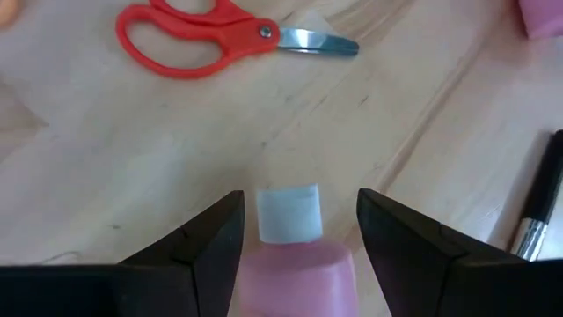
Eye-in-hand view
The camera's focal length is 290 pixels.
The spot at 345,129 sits 162 millimeters from the camera.
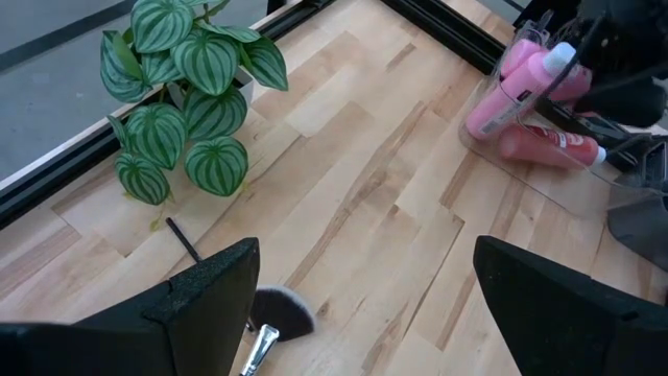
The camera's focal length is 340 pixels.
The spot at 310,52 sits 491 millimeters from the camera.
